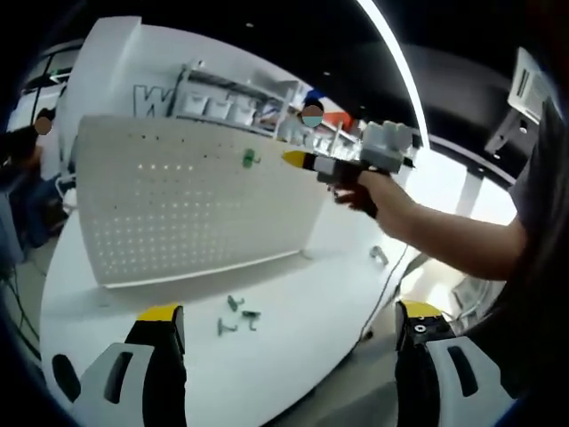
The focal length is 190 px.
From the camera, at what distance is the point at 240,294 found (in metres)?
0.445

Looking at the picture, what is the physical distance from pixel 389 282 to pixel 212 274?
2.249ft

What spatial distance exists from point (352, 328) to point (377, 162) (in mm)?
419

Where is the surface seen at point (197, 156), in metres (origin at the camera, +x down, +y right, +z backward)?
(-0.118, -0.173, -0.323)

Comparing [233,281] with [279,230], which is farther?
[279,230]

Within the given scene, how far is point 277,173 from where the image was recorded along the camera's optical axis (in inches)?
19.01

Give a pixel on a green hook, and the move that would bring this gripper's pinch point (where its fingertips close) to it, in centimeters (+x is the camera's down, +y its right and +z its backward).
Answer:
(250, 159), offset (-18.0, -8.1, -28.3)

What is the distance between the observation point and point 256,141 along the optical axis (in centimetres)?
39.6

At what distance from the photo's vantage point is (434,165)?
4.120 metres

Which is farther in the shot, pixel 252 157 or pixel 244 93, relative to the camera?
pixel 244 93

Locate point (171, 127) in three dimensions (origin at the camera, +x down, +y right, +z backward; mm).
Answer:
(-159, -206, -261)

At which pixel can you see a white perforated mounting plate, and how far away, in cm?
(191, 200), 35.7 cm

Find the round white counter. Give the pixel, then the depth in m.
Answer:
(293, 302), 0.471 m

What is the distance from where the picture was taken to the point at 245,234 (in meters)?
0.506

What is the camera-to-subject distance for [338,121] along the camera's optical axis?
4.085 m

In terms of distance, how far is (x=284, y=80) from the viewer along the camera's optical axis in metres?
2.778

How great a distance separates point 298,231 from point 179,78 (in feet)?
8.748

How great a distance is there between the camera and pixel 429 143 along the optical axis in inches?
160.35

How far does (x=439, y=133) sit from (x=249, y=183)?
502.7cm

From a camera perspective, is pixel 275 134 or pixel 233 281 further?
pixel 275 134
